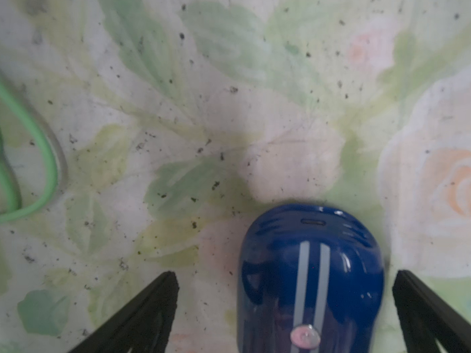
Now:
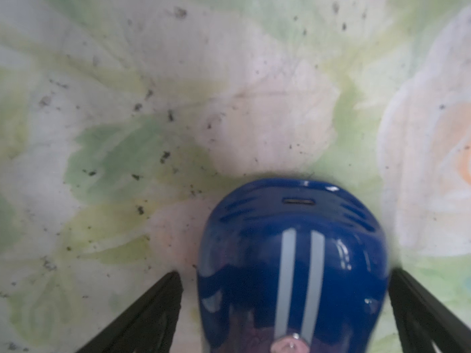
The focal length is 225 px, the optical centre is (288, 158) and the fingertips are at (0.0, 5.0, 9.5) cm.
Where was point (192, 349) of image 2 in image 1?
[226, 348]
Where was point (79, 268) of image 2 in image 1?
[144, 269]
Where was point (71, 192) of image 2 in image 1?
[147, 209]
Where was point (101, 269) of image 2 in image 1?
[160, 270]
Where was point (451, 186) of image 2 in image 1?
[442, 215]
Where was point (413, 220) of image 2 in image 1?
[412, 243]
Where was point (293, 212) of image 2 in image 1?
[308, 230]
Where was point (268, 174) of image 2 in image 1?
[291, 201]
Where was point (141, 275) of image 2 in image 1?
[189, 278]
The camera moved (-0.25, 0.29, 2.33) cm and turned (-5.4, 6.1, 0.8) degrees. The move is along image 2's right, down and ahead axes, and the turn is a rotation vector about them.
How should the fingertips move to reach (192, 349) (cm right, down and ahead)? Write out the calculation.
In image 1: (226, 348)
Lens distortion: small
With the camera's turn undone = (226, 348) rotated by (5.4, -6.1, -0.8) degrees = (207, 321)
Shift in y = 321 - 349 = -28 px
Pixels from centre = 321 - 158 = 163 px
Depth = (focal length × move down - pixels from centre × move ahead) / shift = (225 × 0.29 - 163 × 2.33) / (-28) = (65.25 - 379.79) / (-28) = -314.54 / (-28) = 11.2 cm
Right of the camera ≈ -4.8 cm
Down from the camera ≈ 8.9 cm
Offset = (right, down, depth) - fingertips = (-4.8, 8.9, 11.2) - (0.0, 5.0, 9.5) = (-4.8, 3.9, 1.7) cm
Between the fingers? no
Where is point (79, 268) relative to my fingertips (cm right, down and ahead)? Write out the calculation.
In image 1: (144, 269)
Lens distortion: small
With the camera's turn undone = (144, 269) rotated by (5.4, -6.1, -0.8) degrees = (117, 253)
Shift in x = 117 - 79 = 38 px
Pixels from centre = 117 - 288 = -171 px
Depth = (focal length × move right - pixels from centre × move ahead) / shift = (225 × (-0.25) - (-171) × 2.33) / 38 = (-56.25 - (-398.43)) / 38 = 342.18 / 38 = 9.0 cm
Right of the camera ≈ -8.4 cm
Down from the camera ≈ 4.1 cm
Offset = (right, down, depth) - fingertips = (-8.4, 4.1, 9.0) - (0.0, 5.0, 9.5) = (-8.4, -0.9, -0.5) cm
Between the fingers? no
